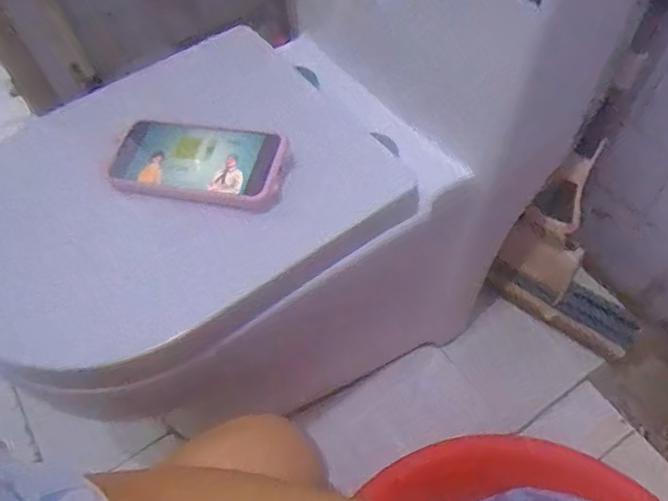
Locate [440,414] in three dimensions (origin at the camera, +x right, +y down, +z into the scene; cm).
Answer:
(17.0, 26.3, 90.2)

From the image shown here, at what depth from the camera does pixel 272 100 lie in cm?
74.1

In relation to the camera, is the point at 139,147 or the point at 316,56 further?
the point at 316,56

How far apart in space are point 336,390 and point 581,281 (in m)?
0.430

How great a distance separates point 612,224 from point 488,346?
0.925ft

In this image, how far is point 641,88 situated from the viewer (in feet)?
2.328

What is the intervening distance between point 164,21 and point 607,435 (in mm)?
1239

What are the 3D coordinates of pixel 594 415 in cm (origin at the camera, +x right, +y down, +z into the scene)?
(40.7, 25.8, 88.0)

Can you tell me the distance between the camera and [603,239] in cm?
94.3

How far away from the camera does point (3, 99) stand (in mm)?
1416

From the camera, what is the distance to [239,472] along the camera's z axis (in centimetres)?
33.4

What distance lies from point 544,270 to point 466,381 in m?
0.219

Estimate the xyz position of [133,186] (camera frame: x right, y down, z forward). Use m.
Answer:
(-0.195, -0.062, 0.547)

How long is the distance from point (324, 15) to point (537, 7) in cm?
58.6

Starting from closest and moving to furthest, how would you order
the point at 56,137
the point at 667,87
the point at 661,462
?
the point at 667,87, the point at 661,462, the point at 56,137

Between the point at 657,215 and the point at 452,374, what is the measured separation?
394mm

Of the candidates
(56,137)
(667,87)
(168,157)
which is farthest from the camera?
(56,137)

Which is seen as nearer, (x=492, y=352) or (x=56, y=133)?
(x=492, y=352)

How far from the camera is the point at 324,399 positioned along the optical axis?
2.992 feet

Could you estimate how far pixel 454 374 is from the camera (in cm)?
92.8

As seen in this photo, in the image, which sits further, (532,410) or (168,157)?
(532,410)

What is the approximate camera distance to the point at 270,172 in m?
0.519

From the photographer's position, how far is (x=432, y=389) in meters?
0.920
